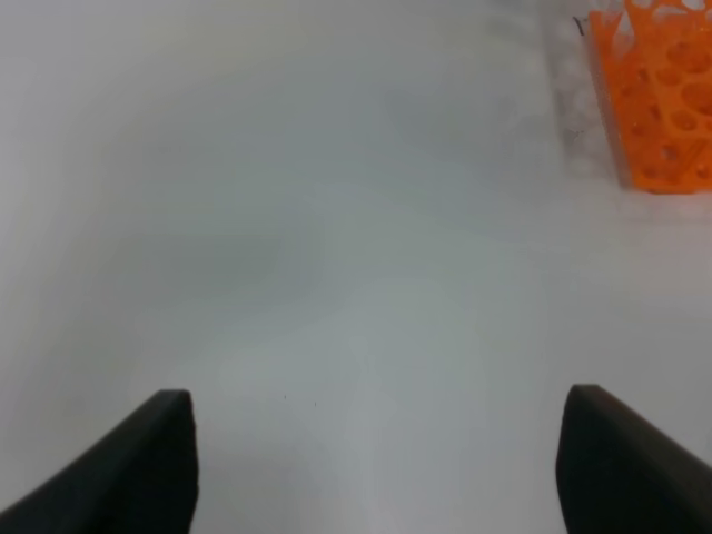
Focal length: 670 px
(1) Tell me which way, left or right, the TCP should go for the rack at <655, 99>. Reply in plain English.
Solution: To center on the rack at <655, 99>, the arm must translate right.
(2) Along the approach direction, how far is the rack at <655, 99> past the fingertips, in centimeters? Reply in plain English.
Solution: To be level with the rack at <655, 99>, the gripper must still advance 30.4 cm.
